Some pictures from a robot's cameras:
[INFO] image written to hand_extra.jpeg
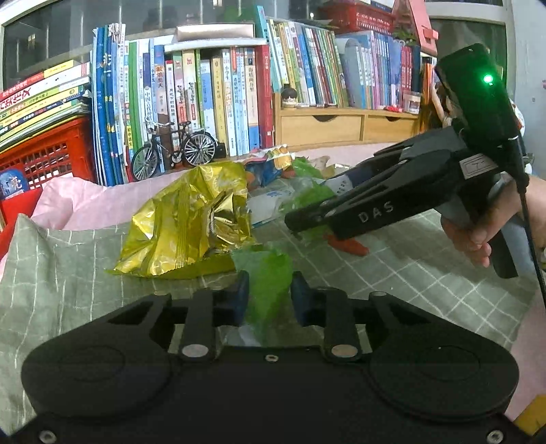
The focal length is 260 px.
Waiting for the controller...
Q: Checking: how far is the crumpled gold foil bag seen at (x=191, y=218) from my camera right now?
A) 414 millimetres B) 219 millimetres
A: B) 219 millimetres
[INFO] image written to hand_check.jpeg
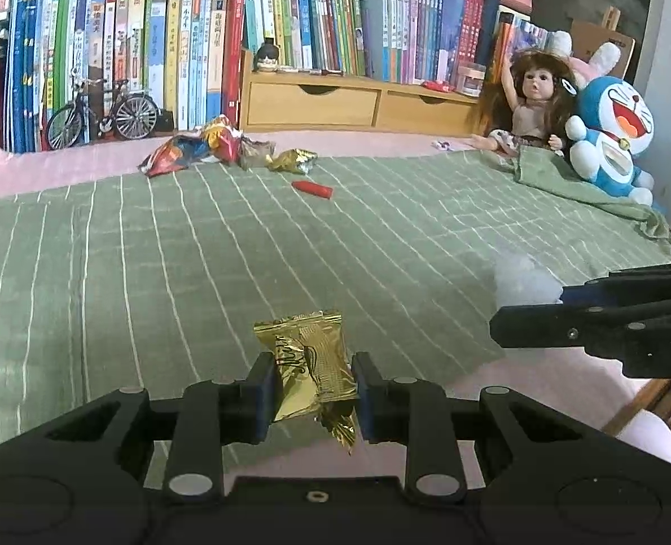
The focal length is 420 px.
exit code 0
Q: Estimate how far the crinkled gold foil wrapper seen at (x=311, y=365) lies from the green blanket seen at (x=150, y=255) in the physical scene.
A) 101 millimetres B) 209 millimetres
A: B) 209 millimetres
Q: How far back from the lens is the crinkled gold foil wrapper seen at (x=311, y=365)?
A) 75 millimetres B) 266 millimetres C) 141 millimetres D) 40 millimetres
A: C) 141 millimetres
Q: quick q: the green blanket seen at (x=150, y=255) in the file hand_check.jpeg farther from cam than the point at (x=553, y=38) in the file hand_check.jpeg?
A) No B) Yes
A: A) No
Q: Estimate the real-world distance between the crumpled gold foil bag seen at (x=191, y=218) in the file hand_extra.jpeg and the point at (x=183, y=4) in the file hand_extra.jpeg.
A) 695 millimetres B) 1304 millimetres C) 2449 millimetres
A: A) 695 millimetres
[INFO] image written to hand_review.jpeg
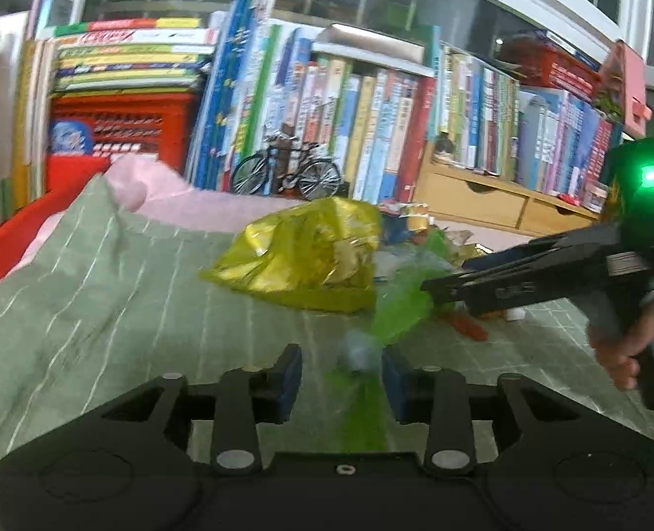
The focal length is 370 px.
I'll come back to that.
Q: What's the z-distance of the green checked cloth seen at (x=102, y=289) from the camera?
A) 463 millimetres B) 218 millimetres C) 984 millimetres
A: B) 218 millimetres
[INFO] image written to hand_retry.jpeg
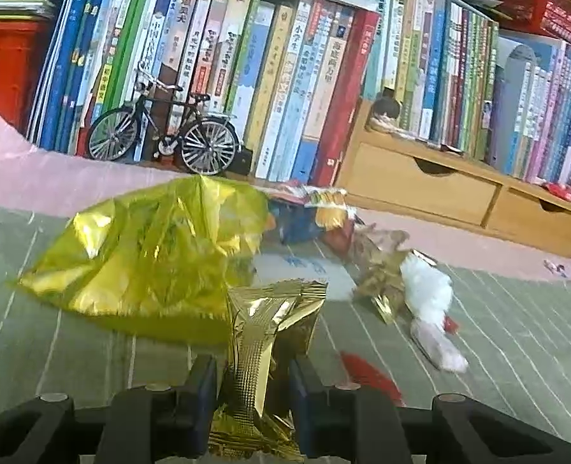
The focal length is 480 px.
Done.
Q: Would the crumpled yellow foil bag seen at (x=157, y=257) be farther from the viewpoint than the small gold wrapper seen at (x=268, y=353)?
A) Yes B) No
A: A) Yes
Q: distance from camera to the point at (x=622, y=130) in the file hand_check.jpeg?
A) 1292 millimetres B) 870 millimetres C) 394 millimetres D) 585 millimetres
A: D) 585 millimetres
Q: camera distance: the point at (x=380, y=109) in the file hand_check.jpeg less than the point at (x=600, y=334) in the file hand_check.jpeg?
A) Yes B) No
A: B) No
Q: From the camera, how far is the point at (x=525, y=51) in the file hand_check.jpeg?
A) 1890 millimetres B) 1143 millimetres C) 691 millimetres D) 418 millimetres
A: C) 691 millimetres
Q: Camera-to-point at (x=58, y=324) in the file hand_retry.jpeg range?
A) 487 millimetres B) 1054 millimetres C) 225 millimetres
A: C) 225 millimetres
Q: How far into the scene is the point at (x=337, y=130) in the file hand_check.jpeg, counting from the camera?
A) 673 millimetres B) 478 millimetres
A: A) 673 millimetres
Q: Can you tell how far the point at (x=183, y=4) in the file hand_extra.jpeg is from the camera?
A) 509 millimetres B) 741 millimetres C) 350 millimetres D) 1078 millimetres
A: A) 509 millimetres
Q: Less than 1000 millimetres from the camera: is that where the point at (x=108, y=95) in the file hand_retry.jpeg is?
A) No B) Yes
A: B) Yes
